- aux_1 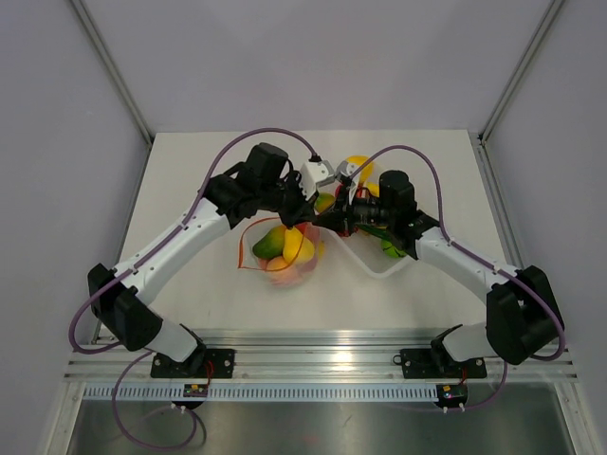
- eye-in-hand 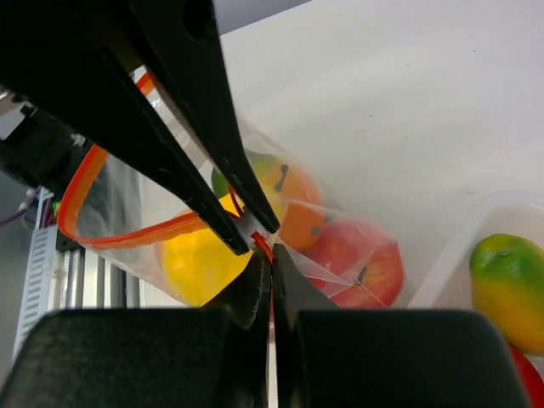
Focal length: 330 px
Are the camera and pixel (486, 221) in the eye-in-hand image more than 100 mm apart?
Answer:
Yes.
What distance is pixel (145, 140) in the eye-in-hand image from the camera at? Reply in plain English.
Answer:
The camera sees pixel (145, 140) in the eye-in-hand image at a depth of 81 mm.
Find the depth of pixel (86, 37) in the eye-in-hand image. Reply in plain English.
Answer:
Measured from the camera, pixel (86, 37) in the eye-in-hand image is 61 mm away.
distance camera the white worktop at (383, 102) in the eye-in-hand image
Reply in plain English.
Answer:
The camera depth at the white worktop at (383, 102) in the eye-in-hand image is 453 mm.
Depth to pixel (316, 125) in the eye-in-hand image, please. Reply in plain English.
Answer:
Seen from the camera, pixel (316, 125) in the eye-in-hand image lies at a depth of 460 mm.
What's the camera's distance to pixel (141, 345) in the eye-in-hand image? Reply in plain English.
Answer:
Seen from the camera, pixel (141, 345) in the eye-in-hand image lies at a depth of 31 mm.
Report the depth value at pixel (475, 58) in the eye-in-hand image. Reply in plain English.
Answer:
The depth of pixel (475, 58) in the eye-in-hand image is 455 mm.
